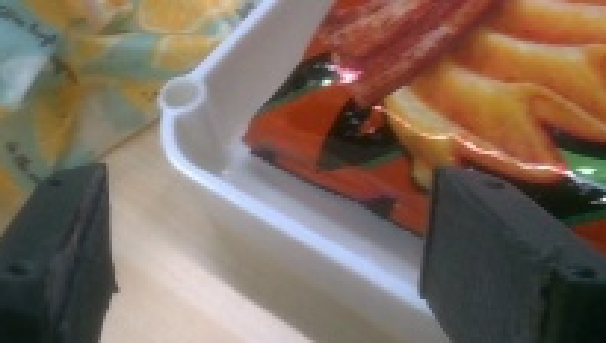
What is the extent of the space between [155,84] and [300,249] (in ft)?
0.323

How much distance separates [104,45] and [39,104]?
0.031 m

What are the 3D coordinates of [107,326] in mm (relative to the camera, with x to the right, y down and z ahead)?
(-65, 52, 208)

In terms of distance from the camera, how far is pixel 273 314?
206 millimetres

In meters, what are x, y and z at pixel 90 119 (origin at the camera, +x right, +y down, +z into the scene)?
(-0.082, -0.020, 0.238)

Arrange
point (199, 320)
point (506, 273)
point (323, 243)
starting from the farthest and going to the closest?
point (199, 320) > point (323, 243) > point (506, 273)

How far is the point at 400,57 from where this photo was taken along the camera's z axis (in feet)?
0.630

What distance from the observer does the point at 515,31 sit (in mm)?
181

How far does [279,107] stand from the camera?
0.208m

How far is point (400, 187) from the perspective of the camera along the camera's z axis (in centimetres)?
19.6

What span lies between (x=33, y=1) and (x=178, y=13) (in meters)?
0.086

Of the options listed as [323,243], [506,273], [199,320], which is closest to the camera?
[506,273]

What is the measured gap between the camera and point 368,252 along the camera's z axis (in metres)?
0.214

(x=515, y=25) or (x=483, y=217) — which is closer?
(x=483, y=217)

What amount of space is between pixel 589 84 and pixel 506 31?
0.025 metres

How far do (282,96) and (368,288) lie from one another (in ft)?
0.227

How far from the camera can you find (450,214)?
10.0 centimetres

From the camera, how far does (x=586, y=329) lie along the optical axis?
0.076 meters

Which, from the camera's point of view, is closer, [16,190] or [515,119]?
[515,119]

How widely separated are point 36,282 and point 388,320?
14.1cm

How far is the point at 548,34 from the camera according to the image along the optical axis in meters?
0.177

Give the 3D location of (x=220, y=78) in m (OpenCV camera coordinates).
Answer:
(-0.029, -0.032, 0.222)

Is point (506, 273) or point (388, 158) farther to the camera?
point (388, 158)
